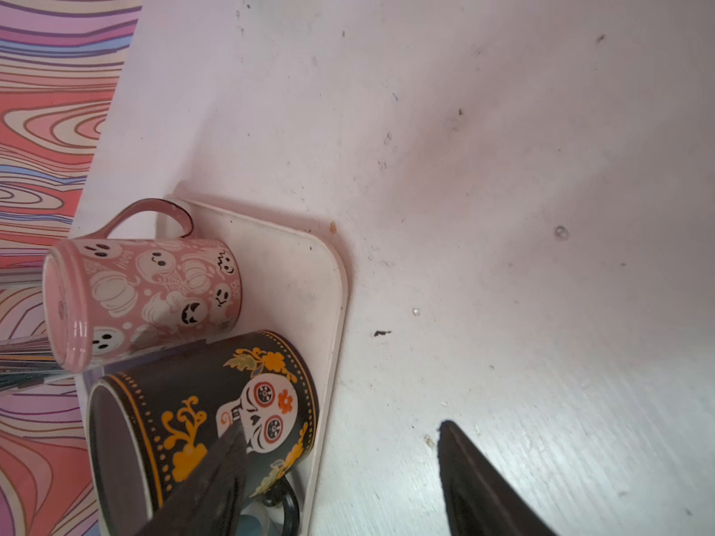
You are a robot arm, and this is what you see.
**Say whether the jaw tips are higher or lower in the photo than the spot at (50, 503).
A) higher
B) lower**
A) higher

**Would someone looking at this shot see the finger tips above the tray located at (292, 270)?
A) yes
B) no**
B) no

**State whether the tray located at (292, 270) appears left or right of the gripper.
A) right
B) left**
B) left

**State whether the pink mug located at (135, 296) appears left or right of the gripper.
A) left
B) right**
A) left

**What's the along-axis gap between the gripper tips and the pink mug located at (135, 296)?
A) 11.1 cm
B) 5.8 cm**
A) 11.1 cm

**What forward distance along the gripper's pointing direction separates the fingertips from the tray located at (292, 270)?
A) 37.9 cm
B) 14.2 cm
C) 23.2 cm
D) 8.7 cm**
B) 14.2 cm

